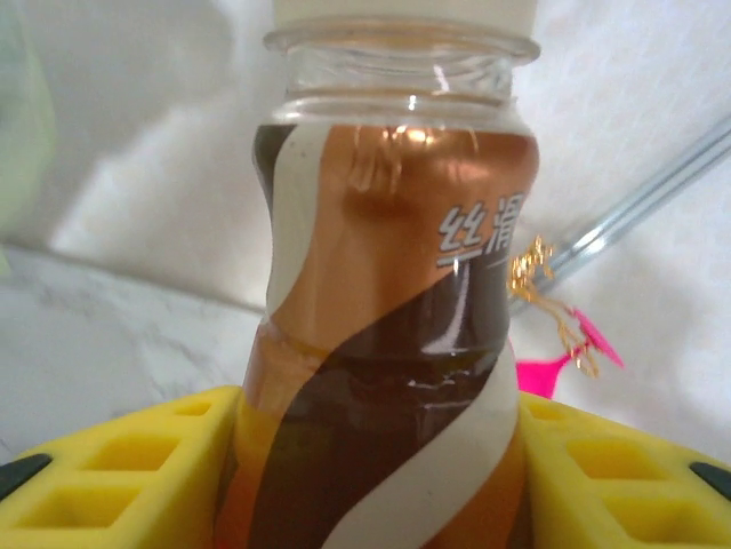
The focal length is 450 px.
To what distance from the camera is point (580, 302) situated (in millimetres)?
727

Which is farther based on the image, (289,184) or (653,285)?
(653,285)

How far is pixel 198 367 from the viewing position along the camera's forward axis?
48.4 cm

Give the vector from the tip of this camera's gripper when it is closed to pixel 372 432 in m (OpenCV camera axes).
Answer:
(0.000, -0.007, -0.031)

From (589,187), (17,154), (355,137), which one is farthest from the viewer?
(589,187)

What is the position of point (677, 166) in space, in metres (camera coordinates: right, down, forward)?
(0.466, -0.158, 0.657)

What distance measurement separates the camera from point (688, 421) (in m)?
0.58

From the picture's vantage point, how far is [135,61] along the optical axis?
13.64 inches

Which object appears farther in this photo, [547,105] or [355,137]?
[547,105]

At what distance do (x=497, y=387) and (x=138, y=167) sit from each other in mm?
429

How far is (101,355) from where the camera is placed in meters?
0.42

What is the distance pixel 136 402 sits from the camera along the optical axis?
411mm

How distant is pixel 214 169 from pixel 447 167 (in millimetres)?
418

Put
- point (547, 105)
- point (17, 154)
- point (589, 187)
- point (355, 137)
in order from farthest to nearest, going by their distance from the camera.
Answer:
point (589, 187) → point (547, 105) → point (17, 154) → point (355, 137)

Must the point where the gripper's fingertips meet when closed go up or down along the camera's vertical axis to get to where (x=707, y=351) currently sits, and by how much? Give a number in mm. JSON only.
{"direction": "down", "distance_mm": 75}

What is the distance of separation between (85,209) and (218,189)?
128 mm

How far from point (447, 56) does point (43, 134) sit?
41.8cm

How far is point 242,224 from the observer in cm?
50.2

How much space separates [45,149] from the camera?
377mm

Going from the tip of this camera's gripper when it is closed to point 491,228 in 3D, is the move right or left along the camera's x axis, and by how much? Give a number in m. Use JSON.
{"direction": "right", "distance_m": 0.019}

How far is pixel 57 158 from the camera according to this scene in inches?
15.19

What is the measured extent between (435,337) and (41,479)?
58 millimetres

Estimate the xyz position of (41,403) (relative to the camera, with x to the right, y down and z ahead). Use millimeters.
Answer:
(-260, 105, 357)

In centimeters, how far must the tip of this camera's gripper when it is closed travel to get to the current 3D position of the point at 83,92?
38.3

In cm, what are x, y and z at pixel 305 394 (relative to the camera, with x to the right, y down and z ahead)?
(-0.9, 1.8, 6.7)

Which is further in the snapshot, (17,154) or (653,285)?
(653,285)

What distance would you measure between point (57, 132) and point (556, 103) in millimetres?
498
